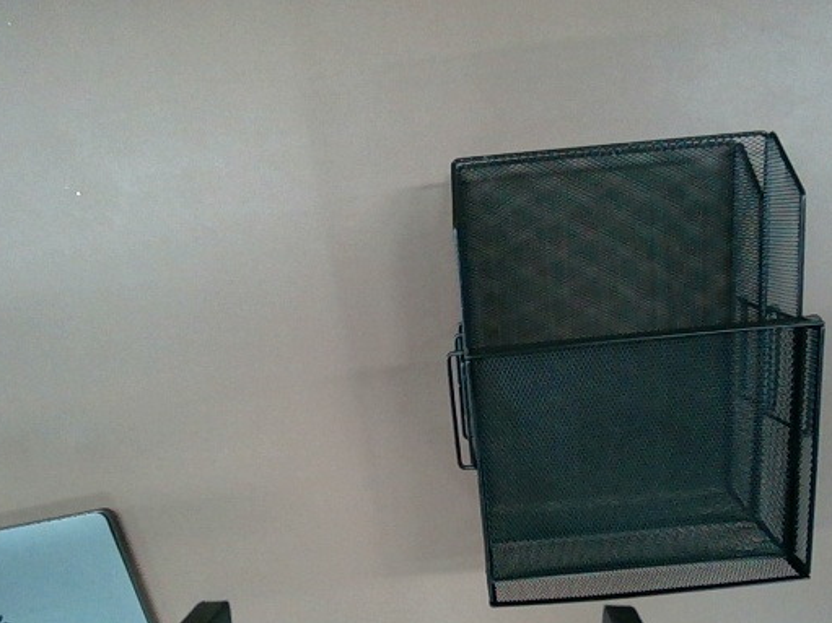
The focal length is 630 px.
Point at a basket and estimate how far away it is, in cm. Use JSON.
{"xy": [635, 361], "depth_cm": 58.3}
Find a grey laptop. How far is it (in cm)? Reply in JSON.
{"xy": [43, 605], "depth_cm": 64.4}
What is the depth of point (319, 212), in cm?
55.2
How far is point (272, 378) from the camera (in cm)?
59.2
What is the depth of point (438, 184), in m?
0.55
